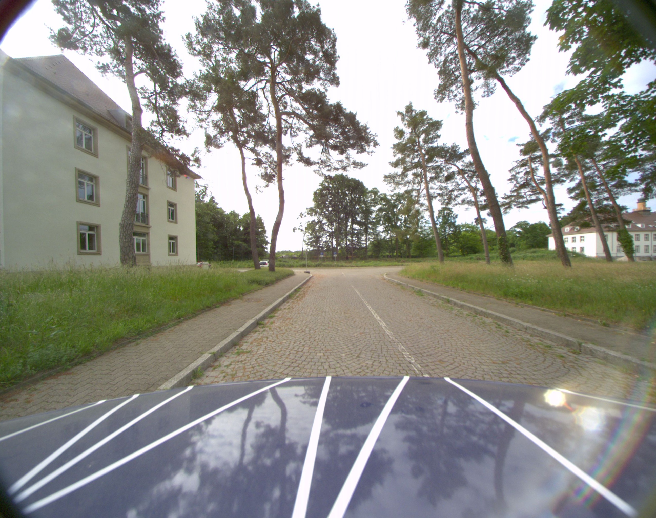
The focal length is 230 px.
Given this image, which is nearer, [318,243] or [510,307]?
[510,307]

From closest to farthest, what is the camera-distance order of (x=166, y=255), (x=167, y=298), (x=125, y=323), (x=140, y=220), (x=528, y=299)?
(x=125, y=323), (x=167, y=298), (x=528, y=299), (x=140, y=220), (x=166, y=255)

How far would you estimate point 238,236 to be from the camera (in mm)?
69526

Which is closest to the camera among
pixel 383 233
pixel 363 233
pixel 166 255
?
pixel 166 255

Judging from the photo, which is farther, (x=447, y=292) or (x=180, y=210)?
(x=180, y=210)

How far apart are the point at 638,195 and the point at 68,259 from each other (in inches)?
2473

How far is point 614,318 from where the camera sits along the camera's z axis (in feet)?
16.5

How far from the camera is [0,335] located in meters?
3.52

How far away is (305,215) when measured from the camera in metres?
76.8

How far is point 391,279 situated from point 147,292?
565 inches

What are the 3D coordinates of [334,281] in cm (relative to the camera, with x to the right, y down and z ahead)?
(39, 146, 1706)

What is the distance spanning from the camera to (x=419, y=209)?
30.8 metres

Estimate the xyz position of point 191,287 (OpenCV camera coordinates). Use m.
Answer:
(-4.34, 0.83, 7.26)

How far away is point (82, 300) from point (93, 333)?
1.19 m

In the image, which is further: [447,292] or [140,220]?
[140,220]

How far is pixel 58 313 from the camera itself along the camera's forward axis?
4.08 metres

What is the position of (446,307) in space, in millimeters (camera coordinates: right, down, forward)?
(4170, 1646, 8228)

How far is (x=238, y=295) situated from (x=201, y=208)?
168ft

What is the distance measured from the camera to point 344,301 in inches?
363

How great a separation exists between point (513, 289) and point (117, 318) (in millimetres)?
11245

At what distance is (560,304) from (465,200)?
27625mm

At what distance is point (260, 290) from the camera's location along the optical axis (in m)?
11.3

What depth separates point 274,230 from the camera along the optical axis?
18.2m
